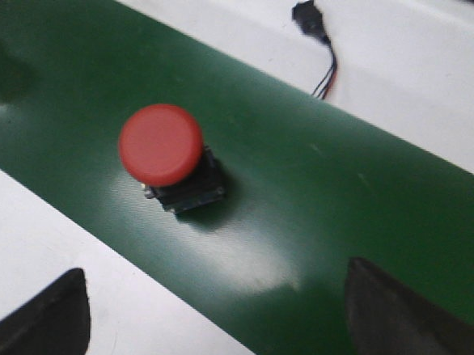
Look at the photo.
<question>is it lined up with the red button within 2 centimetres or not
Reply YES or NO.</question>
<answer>NO</answer>
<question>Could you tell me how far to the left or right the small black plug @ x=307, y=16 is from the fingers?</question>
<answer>From here, 7.7 centimetres right.</answer>
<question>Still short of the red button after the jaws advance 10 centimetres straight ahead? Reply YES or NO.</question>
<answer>NO</answer>
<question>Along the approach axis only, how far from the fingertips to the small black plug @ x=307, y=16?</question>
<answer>About 25.5 centimetres along the axis.</answer>
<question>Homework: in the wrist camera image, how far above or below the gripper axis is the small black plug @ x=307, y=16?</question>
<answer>Target offset 8.6 centimetres up.</answer>
